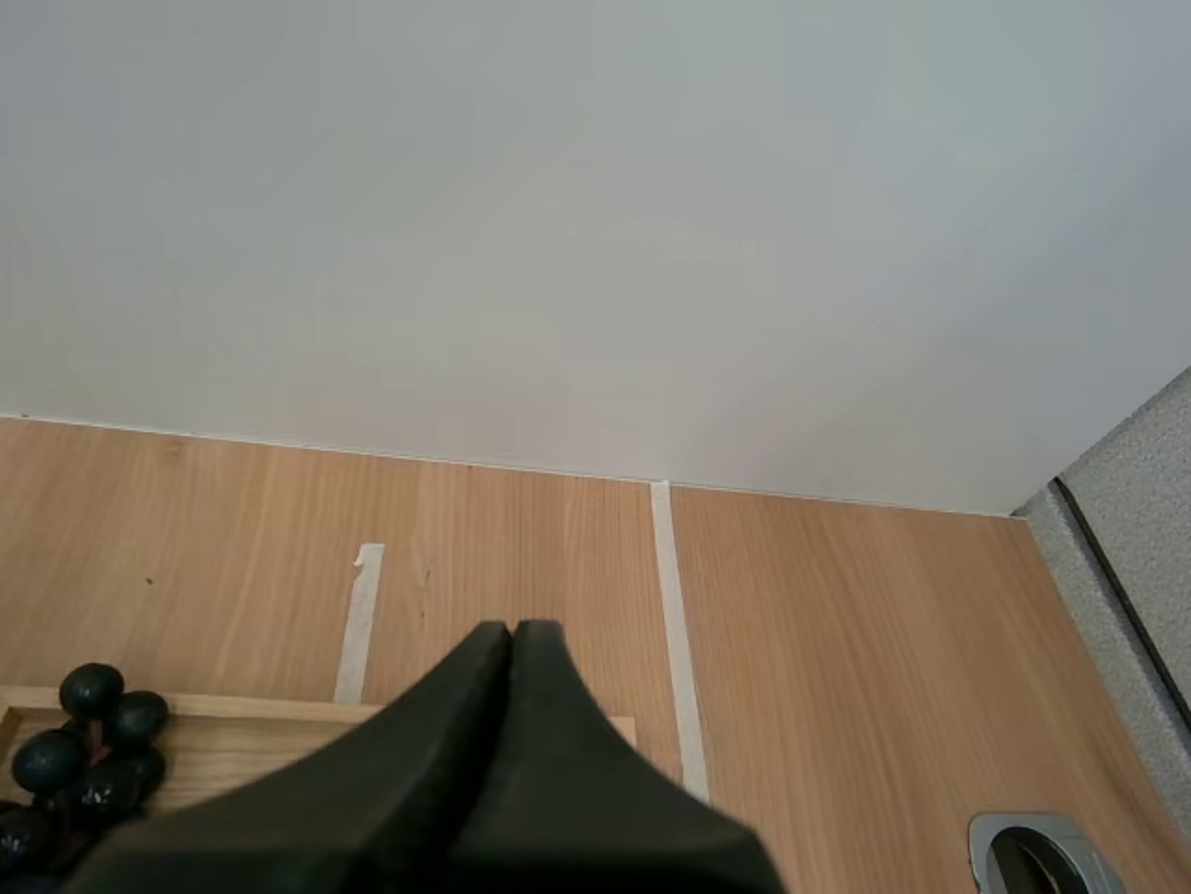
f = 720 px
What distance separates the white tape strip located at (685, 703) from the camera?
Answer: 36.6 cm
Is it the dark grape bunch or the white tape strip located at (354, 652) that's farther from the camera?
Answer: The white tape strip
